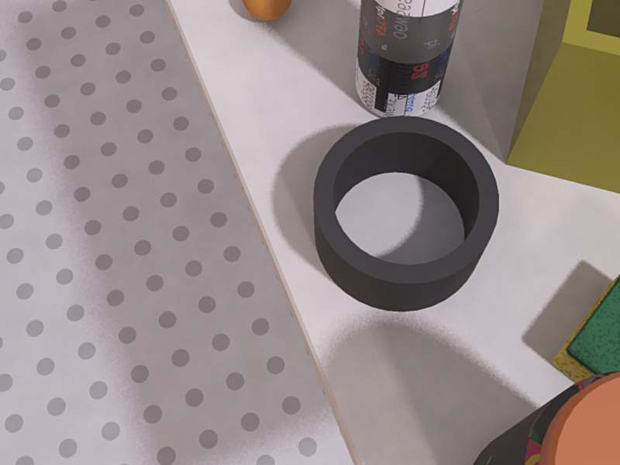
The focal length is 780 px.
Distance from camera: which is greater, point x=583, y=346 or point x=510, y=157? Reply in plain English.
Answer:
Comparing point x=583, y=346 with point x=510, y=157, the object at greater depth is point x=510, y=157.
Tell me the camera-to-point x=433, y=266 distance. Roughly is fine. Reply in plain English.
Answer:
Along the camera's viewing axis, point x=433, y=266 is 39 centimetres out.
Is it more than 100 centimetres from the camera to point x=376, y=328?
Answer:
Nope.
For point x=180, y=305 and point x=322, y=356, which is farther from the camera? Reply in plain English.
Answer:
Ranking point x=180, y=305 and point x=322, y=356 by depth, the farther comes out as point x=180, y=305.
